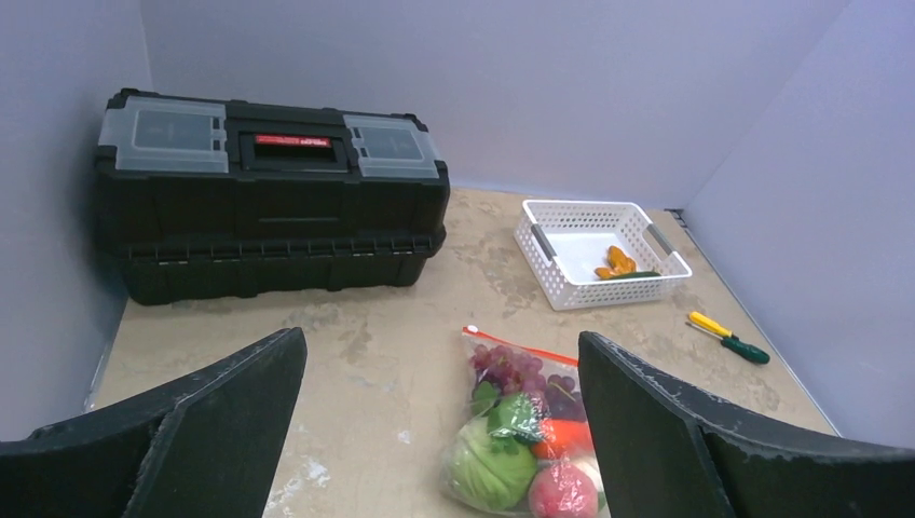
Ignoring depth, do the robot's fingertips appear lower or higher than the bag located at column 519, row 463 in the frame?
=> In the frame, the robot's fingertips appear higher than the bag located at column 519, row 463.
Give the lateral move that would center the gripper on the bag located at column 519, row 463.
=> It comes to 68 mm to the right.
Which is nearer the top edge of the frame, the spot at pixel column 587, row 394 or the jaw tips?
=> The jaw tips are closer to the top edge than the spot at pixel column 587, row 394.
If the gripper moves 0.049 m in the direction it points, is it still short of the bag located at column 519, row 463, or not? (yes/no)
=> Yes
